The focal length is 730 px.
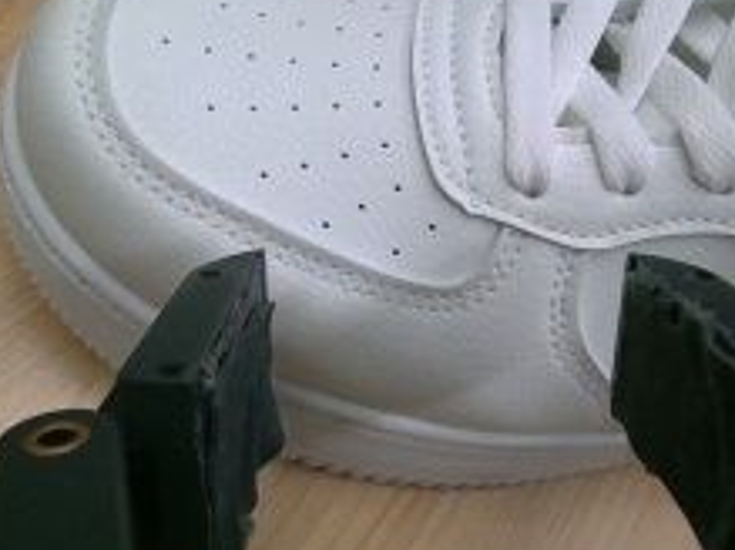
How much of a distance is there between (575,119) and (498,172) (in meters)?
0.017

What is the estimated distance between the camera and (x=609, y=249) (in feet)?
0.415

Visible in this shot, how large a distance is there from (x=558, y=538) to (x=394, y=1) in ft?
0.405

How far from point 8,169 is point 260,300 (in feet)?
0.196

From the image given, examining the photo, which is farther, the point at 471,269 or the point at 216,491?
the point at 471,269

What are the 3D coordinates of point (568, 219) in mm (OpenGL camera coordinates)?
(35, 9, -126)

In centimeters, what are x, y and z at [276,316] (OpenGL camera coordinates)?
(-1.5, -0.7, -12.0)

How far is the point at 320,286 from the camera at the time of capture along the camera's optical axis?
0.125 metres

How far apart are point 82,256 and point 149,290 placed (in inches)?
0.50

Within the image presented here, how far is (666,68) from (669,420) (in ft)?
0.227

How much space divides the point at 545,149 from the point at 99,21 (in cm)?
8.1

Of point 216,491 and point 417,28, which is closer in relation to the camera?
point 216,491

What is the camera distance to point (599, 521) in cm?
17.3

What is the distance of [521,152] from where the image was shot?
12.4cm

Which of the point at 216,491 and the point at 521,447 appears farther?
the point at 521,447

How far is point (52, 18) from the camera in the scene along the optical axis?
0.129m

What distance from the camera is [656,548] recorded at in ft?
0.571

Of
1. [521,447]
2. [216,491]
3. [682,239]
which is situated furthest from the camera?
[521,447]

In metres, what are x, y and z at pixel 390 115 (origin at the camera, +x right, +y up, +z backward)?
(0.004, 0.028, -0.128)

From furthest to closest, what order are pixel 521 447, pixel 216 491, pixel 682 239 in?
1. pixel 521 447
2. pixel 682 239
3. pixel 216 491

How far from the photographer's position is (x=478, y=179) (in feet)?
0.411

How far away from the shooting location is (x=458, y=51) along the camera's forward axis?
0.131m

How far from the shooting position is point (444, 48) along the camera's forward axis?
131mm
